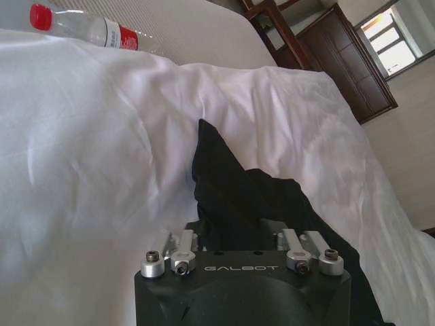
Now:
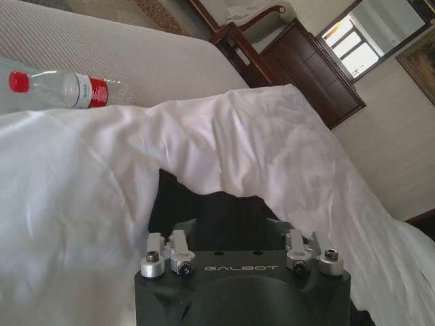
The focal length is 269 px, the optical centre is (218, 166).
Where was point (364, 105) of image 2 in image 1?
[396, 105]
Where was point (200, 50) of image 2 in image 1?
[235, 23]
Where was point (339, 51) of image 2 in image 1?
[376, 46]
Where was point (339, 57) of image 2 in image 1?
[376, 51]
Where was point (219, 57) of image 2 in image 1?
[253, 34]
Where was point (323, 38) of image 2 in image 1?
[362, 29]
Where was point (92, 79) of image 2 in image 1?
[121, 28]
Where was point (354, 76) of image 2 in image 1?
[389, 73]
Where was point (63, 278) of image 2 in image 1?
[69, 244]
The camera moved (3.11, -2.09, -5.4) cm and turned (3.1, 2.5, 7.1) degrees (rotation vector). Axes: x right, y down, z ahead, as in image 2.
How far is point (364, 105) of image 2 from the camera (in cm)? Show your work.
Same point in image 1: (396, 105)
Lens distortion: small
Corrected for the turn = (396, 105) rotated by (-3.1, -2.5, -7.1) degrees = (370, 102)
Parallax in x = 370 - 364 = 6 px, too small to triangulate
Depth ≈ 274.6 cm
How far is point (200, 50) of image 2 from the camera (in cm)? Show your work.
Same point in image 1: (235, 23)
Lens distortion: small
Corrected for the turn = (235, 23) rotated by (-3.1, -2.5, -7.1) degrees = (207, 41)
Parallax in y = 41 - 50 = -9 px, too small to triangulate
Depth ≈ 130.2 cm
